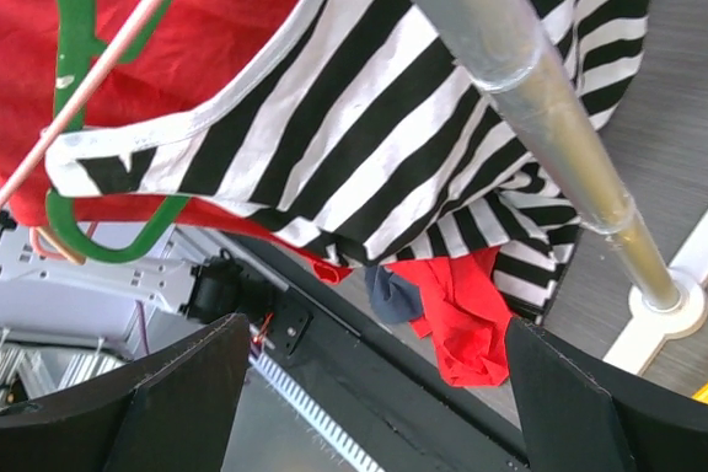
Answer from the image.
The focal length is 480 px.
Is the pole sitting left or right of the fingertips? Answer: right
